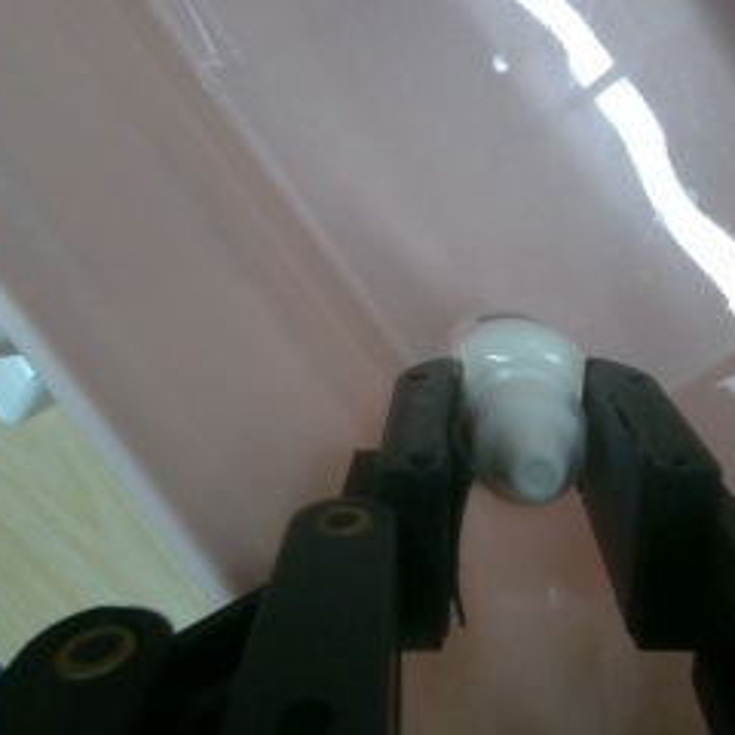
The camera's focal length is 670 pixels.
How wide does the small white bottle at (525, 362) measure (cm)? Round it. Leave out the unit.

2

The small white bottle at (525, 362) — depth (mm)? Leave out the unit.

103

